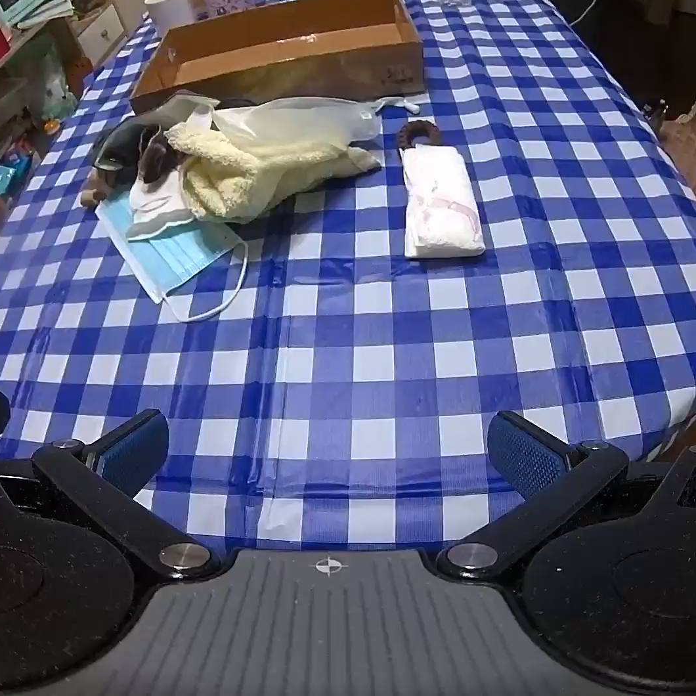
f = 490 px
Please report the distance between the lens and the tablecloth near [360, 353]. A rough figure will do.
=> Around 339 mm.
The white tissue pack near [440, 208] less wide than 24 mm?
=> Nope.
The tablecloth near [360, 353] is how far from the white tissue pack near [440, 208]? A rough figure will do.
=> Around 135 mm.
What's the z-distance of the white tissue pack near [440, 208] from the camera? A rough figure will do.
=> Around 380 mm.
